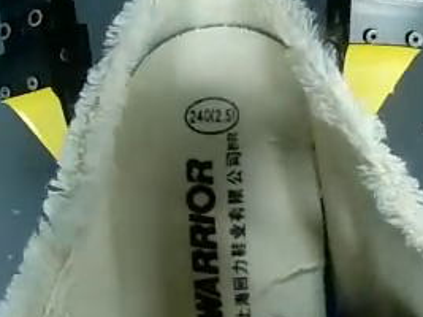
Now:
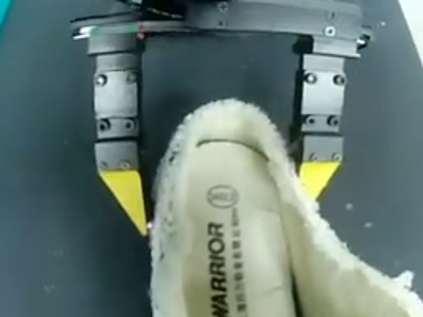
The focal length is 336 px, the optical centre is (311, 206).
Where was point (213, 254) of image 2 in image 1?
[195, 213]
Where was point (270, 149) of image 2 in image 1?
[287, 28]
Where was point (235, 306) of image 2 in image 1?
[232, 297]
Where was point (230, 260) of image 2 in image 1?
[224, 223]
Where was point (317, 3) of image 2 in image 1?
out of view
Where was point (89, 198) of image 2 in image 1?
hidden
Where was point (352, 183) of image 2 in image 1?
out of view
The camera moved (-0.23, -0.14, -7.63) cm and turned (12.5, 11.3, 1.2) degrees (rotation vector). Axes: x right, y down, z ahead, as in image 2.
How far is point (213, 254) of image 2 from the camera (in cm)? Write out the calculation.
In image 1: (195, 213)
Lens distortion: too large to triangulate
Depth by eye ≈ 15.8 cm
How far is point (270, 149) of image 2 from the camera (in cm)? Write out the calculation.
In image 1: (287, 28)
Lens distortion: too large to triangulate
Depth by eye ≈ 16.6 cm
